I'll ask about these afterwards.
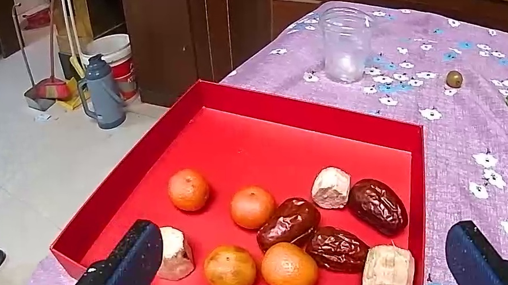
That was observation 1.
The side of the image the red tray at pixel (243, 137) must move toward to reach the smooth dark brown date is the right.
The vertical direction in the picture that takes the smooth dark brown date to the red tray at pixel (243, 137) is up.
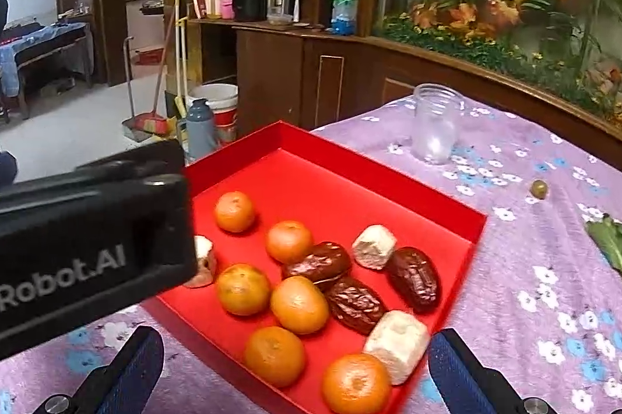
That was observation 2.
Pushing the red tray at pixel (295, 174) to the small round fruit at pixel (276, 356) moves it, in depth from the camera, closer
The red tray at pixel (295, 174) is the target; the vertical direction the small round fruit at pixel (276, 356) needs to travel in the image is up.
